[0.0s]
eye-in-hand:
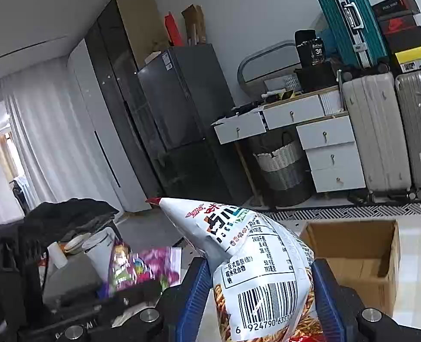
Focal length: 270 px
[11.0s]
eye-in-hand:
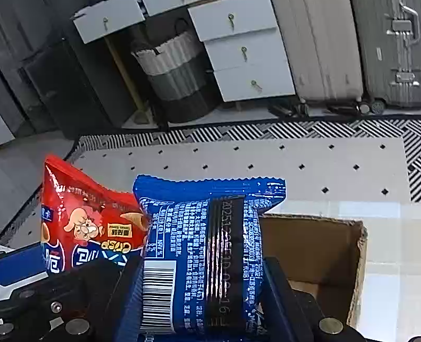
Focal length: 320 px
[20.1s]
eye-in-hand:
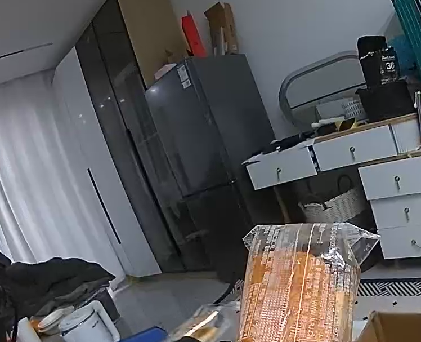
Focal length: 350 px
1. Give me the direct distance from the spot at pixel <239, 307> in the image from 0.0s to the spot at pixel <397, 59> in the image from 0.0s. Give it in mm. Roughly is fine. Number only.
1765
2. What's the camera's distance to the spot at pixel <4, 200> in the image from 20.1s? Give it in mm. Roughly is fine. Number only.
3316
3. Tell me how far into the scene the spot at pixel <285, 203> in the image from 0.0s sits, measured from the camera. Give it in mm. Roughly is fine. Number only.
2131
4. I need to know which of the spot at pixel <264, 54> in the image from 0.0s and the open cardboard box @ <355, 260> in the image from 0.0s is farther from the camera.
spot at pixel <264, 54> in the image from 0.0s
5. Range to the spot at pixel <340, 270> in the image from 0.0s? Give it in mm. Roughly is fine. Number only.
515
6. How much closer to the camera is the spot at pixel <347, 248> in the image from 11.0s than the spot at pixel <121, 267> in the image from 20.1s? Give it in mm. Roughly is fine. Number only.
3639
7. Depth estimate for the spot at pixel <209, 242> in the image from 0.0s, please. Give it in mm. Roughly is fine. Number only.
107
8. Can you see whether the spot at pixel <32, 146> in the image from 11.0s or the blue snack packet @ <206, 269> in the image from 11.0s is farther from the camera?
spot at pixel <32, 146> in the image from 11.0s
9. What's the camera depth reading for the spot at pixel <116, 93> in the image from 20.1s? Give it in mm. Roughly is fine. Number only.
3050
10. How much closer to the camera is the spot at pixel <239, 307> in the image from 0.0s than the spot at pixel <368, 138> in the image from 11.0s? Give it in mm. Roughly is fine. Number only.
1132
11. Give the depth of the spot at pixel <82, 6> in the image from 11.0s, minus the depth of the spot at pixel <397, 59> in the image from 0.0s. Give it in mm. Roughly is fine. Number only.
547
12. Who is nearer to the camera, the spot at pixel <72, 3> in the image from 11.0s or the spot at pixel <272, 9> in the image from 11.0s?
spot at pixel <272, 9> in the image from 11.0s
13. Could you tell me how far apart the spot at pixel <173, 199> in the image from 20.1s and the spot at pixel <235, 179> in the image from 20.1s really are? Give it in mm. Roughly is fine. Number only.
763
